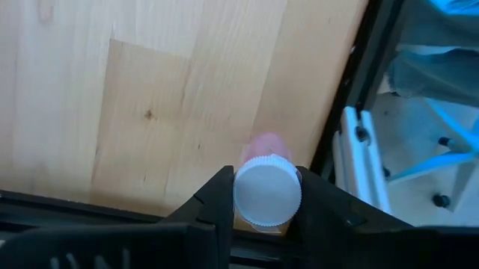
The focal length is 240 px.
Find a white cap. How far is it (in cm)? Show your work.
Location: (266, 187)
Edge pixels: (261, 156), (272, 226)
Size in pixels = √((272 − 261)² + (226 − 156)²) = 71 px
Actual size ≈ 2.7 cm
Distance from the camera = focal length × actual size / size in pixels = 240 × 2.7 / 71 = 9.1 cm
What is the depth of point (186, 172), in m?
0.165
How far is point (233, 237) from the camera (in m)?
0.171
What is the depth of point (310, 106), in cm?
16.4
